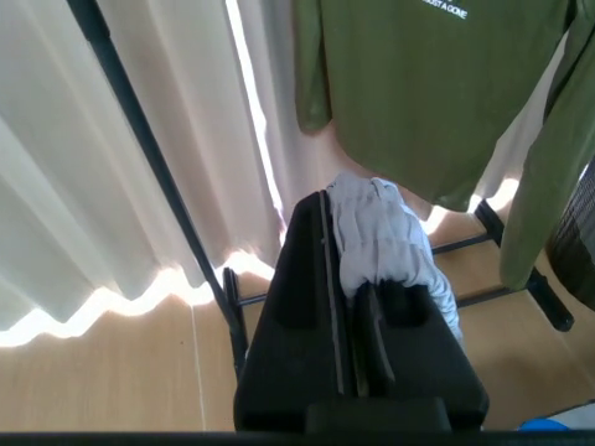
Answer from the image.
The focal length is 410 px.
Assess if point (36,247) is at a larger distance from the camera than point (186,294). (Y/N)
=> N.
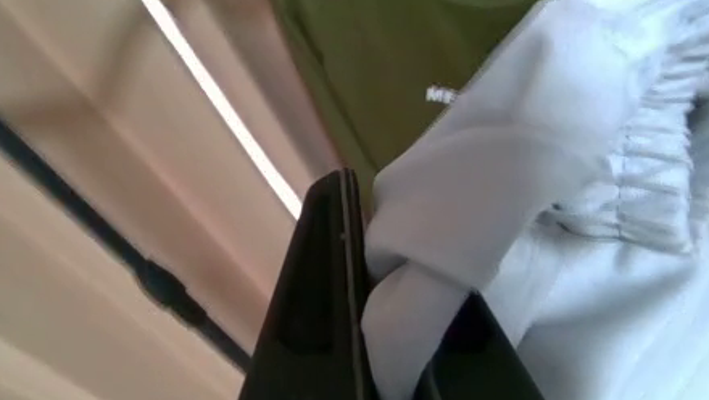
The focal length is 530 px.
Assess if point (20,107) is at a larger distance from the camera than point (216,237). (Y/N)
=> N.
